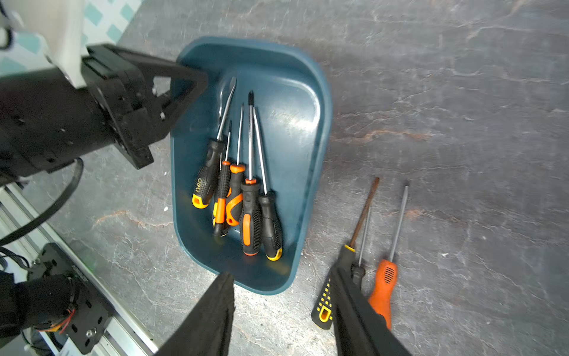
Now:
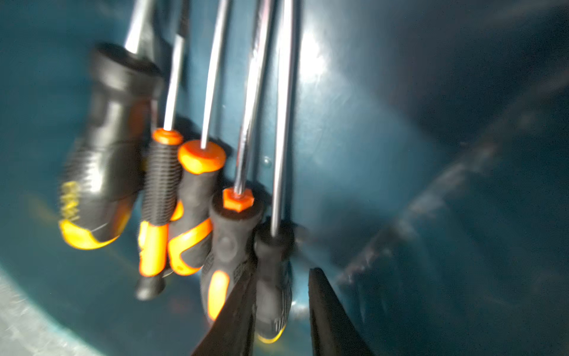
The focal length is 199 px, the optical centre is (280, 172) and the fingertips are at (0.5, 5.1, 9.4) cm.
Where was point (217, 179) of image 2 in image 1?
[243, 176]
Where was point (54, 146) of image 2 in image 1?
[194, 170]
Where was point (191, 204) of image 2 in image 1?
[234, 186]
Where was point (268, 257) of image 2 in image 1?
[264, 203]
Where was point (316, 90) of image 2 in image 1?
[269, 140]
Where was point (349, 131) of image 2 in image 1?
[283, 148]
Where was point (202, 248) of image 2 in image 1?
[239, 207]
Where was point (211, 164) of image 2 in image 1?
[240, 169]
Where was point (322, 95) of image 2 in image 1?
[272, 139]
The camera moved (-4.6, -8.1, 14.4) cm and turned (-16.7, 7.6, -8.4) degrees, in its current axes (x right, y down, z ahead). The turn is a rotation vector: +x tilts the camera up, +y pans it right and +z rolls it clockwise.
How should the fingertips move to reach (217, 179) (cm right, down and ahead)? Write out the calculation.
Same point in image 1: (243, 176)
Lens distortion: small
Corrected for the turn = (243, 176) rotated by (16.7, -7.6, 8.4) degrees = (217, 108)
Disparity in y = 108 - 179 = -71 px
Pixels from centre = 108 - 172 = -64 px
Depth = (focal length * move down - pixels from centre * move ahead) / disparity = (199 * (-8.1) - (-64) * 14.4) / (-71) = (-1611.9 - (-921.6)) / (-71) = -690.3 / (-71) = 9.7 cm
Right of the camera = (x - centre x) * depth / focal length = (217 - 280) * 9.7 / 199 = -3.1 cm
Down from the camera = (y - centre y) * depth / focal length = (179 - 172) * 9.7 / 199 = 0.3 cm
From the fingertips = (right, down, depth) - fingertips = (-3.1, 0.3, 9.7) - (0.5, 5.1, 9.4) = (-3.6, -4.8, 0.3) cm
Between the fingers? no
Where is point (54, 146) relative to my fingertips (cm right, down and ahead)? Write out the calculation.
Same point in image 1: (194, 170)
Lens distortion: small
Corrected for the turn = (194, 170) rotated by (16.7, -7.6, 8.4) degrees = (160, 91)
Disparity in x = 160 - 54 = 106 px
Pixels from centre = 160 - 280 = -120 px
Depth = (focal length * move right - pixels from centre * move ahead) / disparity = (199 * (-4.6) - (-120) * 14.4) / 106 = (-915.4 - (-1728)) / 106 = 812.6 / 106 = 7.7 cm
Right of the camera = (x - centre x) * depth / focal length = (54 - 280) * 7.7 / 199 = -8.7 cm
Down from the camera = (y - centre y) * depth / focal length = (146 - 172) * 7.7 / 199 = -1.0 cm
From the fingertips = (right, down, depth) - fingertips = (-8.7, -1.0, 7.7) - (0.5, 5.1, 9.4) = (-9.2, -6.1, -1.7) cm
Between the fingers? no
